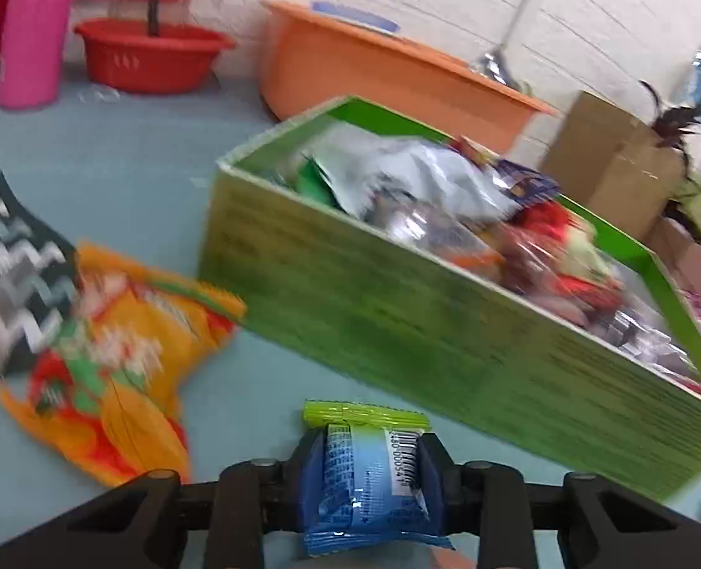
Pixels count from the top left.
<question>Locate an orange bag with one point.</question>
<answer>(120, 355)</answer>
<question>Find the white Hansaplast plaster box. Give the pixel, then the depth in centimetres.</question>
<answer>I don't see the white Hansaplast plaster box anywhere in the frame.</answer>
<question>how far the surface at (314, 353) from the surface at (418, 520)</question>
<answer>I'd say 9.5 cm.</answer>
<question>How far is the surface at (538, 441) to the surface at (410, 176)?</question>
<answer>About 13.8 cm apart.</answer>
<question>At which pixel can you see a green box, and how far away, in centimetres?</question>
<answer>(422, 330), 17.9 cm</answer>
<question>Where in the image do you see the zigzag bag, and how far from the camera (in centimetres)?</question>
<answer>(19, 254), 18.8 cm</answer>
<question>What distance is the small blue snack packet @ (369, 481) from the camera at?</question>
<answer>Somewhere near 12.7 cm.</answer>
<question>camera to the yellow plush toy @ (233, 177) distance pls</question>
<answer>I don't see a yellow plush toy.</answer>
